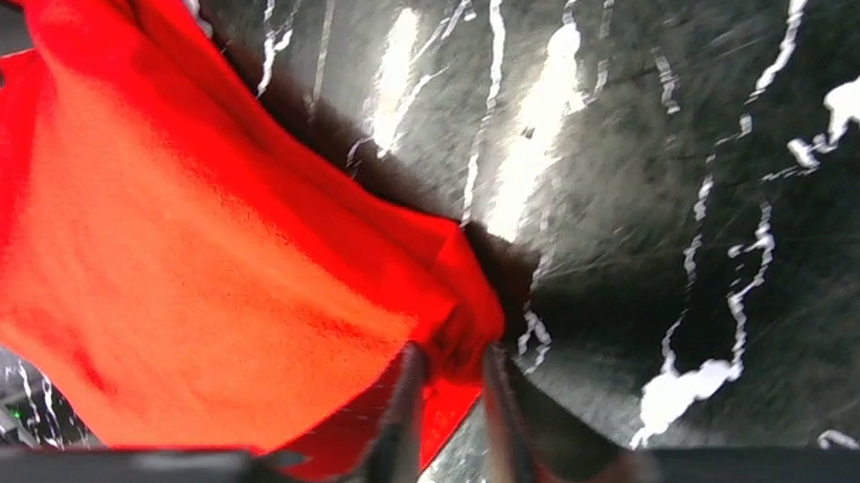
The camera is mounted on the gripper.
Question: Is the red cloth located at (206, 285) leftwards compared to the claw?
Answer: yes

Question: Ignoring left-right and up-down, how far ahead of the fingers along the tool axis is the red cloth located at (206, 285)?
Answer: approx. 1.8 in

